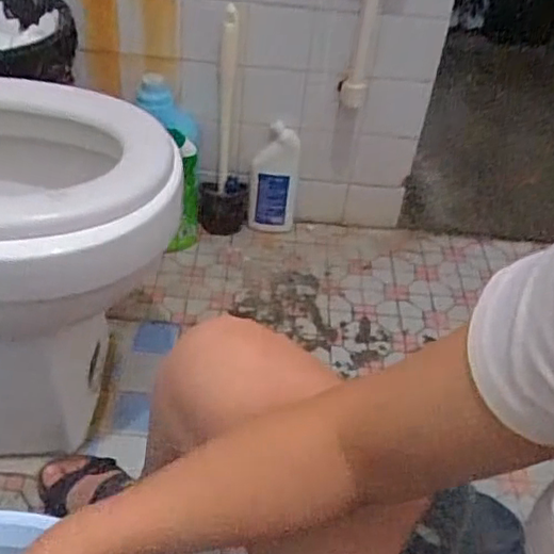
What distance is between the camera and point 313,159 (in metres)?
1.263

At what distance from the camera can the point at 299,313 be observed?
1.169 meters

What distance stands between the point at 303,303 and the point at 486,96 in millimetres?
1755

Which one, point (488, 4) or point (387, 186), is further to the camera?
point (488, 4)

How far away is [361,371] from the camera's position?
1.095 metres

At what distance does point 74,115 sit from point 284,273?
21.88 inches

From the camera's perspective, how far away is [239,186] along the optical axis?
4.299ft

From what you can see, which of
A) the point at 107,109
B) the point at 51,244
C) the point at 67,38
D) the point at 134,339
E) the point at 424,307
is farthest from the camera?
the point at 424,307

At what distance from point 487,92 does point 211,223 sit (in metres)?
1.665

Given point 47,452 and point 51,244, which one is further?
point 47,452

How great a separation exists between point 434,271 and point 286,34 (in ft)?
1.712

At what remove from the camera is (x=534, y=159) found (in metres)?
1.688

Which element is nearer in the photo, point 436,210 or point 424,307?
point 424,307

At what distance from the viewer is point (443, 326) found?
118.7 cm

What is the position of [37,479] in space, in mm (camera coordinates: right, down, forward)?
(-311, 264, 856)

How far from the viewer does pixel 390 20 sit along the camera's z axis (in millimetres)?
1122

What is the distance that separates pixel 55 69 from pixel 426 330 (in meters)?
0.737

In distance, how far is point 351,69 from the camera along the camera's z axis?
3.796 ft

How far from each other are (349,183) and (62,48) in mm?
626

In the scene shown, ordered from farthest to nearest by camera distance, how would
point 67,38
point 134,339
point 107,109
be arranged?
point 134,339
point 67,38
point 107,109

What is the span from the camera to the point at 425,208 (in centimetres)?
144.4

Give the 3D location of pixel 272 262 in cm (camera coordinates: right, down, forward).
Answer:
(-0.9, -2.8, 127.1)

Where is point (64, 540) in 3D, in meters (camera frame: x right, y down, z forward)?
(-0.129, 0.160, 0.402)
